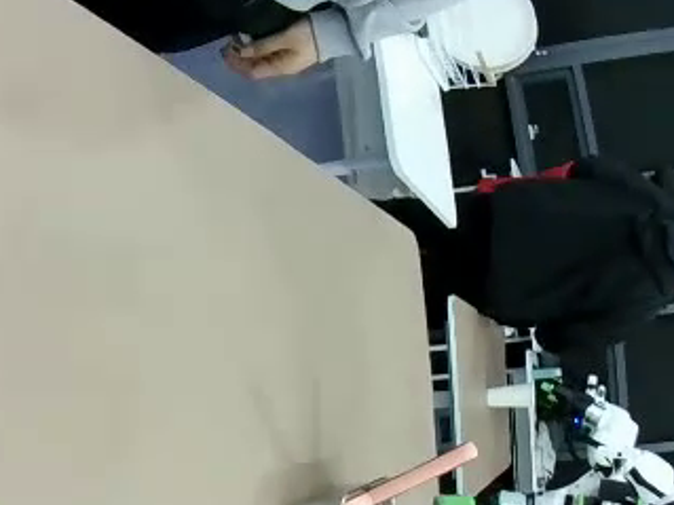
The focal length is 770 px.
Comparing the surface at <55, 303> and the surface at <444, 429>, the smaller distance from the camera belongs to the surface at <55, 303>.
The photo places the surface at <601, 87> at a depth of 478.9 cm.
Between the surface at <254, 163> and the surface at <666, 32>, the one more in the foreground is the surface at <254, 163>.
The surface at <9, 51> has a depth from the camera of 39.2 cm.
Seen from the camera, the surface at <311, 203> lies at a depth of 81.4 cm.
